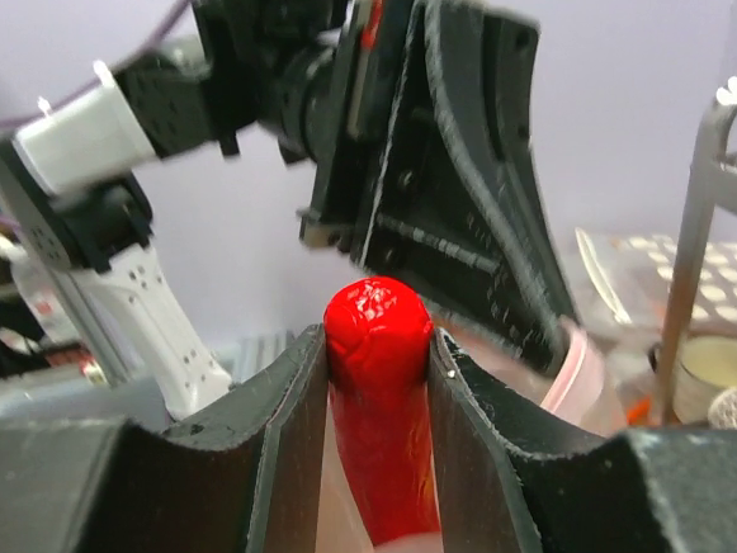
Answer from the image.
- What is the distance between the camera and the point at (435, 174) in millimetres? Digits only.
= 171
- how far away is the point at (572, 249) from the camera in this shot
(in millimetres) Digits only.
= 809
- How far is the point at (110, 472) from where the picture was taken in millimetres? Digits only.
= 37
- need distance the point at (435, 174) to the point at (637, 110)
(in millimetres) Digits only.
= 716
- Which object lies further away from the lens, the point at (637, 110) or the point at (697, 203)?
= point at (637, 110)
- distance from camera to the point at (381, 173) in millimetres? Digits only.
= 174
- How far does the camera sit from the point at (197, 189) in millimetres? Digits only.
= 740
